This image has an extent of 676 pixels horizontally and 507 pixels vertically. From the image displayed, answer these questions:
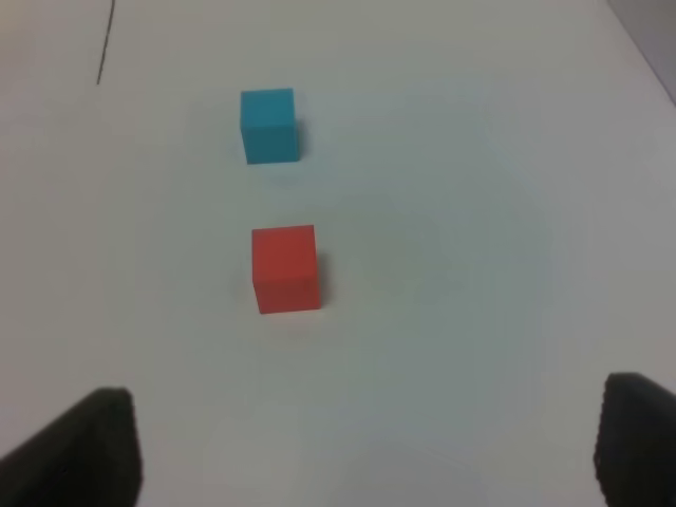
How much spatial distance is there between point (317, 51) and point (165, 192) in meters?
0.21

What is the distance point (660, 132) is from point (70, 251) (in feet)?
1.52

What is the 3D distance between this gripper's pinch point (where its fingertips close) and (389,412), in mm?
263

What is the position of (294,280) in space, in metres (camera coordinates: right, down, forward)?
(-0.028, 0.016, 0.385)

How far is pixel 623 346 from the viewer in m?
0.40

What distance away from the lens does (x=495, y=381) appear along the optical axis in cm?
38.7

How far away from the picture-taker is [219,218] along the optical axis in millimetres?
469

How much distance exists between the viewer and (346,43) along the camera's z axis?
1.980ft

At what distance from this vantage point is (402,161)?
0.51 meters

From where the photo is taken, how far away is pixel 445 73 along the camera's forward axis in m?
0.58

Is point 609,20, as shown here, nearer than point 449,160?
No

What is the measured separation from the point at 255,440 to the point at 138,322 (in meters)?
0.11

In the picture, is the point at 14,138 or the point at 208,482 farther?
the point at 14,138

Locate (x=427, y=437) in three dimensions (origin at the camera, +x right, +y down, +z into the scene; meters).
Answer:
(0.049, 0.104, 0.365)

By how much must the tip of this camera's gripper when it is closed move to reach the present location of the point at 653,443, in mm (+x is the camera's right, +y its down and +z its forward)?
(46, -1, -20)

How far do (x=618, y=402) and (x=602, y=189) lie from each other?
411mm

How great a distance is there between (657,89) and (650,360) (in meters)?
0.28

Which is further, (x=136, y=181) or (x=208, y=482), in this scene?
(x=136, y=181)

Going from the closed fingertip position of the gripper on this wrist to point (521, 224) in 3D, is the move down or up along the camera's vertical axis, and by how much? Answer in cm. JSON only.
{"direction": "up", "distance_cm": 5.1}

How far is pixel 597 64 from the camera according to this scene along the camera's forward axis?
1.911 feet

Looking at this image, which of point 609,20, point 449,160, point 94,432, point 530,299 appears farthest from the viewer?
point 609,20

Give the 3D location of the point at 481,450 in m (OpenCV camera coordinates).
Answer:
(0.078, 0.109, 0.361)

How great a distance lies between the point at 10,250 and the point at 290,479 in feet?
0.84

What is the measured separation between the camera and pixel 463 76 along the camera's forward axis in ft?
1.88

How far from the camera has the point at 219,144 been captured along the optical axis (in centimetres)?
51.8

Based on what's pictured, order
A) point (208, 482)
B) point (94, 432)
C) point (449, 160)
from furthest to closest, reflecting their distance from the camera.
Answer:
point (449, 160) → point (208, 482) → point (94, 432)

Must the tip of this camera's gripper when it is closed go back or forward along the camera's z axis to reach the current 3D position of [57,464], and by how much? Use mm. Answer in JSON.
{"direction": "back", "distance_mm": 29}
